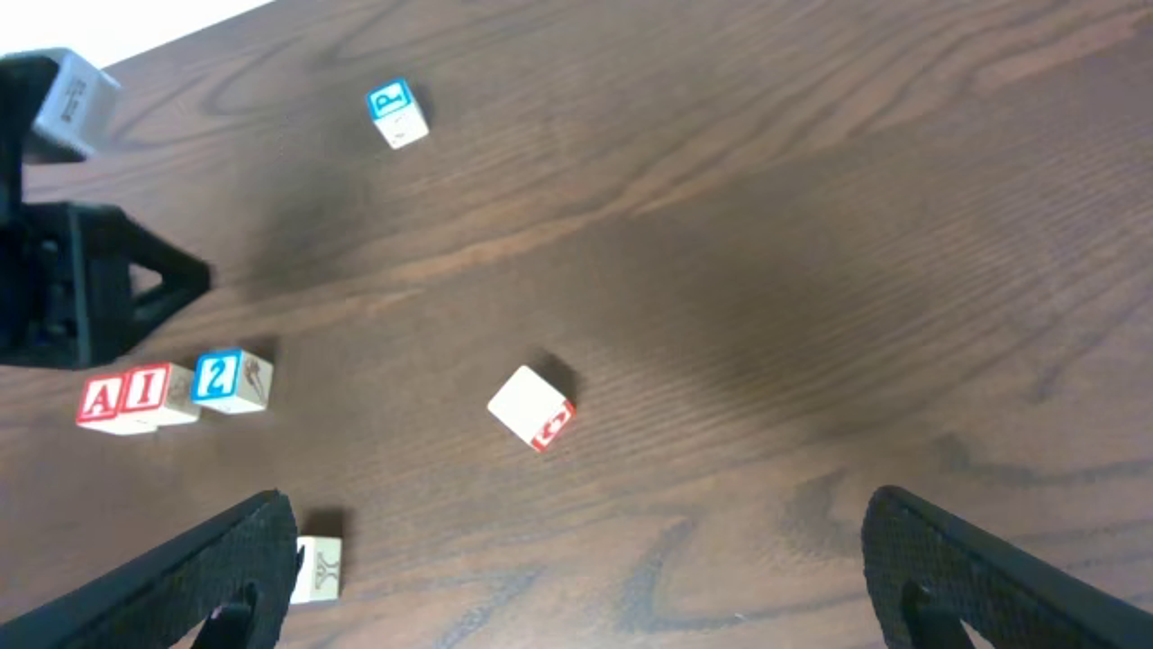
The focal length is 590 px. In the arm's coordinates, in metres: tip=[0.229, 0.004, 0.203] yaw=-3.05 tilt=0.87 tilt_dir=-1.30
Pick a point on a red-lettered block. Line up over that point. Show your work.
Red-lettered block: pixel (101, 417)
Where the gripper would land: (660, 570)
Offset right in the image ≈ -0.322 m
Offset up in the image ≈ 0.080 m
Image right, in the arm's axes = (cos(yaw), sin(yaw)) = (cos(-3.05), sin(-3.05)) = (-0.996, -0.091)
Image up, in the arm's axes = (-sin(yaw), cos(yaw)) = (0.091, -0.996)
Move = offset right × image right + offset up × image up = -0.322 × (-0.996, -0.091) + 0.080 × (0.091, -0.996) = (0.328, -0.050) m
Target = tip + move = (0.229, 0.004) + (0.328, -0.050) = (0.557, -0.046) m
Distance to move = √(0.328² + (-0.050)²) = 0.332 m
Lined up to begin with (within 0.02 m)? 0.332 ≥ 0.02, so no
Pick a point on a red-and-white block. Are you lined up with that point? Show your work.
Red-and-white block: pixel (530, 406)
Where the gripper would land: (660, 570)
Offset right in the image ≈ -0.060 m
Offset up in the image ≈ 0.077 m
Image right, in the arm's axes = (cos(yaw), sin(yaw)) = (cos(-3.05), sin(-3.05)) = (-0.996, -0.091)
Image up, in the arm's axes = (-sin(yaw), cos(yaw)) = (0.091, -0.996)
Move = offset right × image right + offset up × image up = -0.060 × (-0.996, -0.091) + 0.077 × (0.091, -0.996) = (0.067, -0.071) m
Target = tip + move = (0.229, 0.004) + (0.067, -0.071) = (0.296, -0.067) m
Distance to move = √(0.067² + (-0.071)²) = 0.098 m
Lined up (within 0.02 m)? 0.098 ≥ 0.02, so no
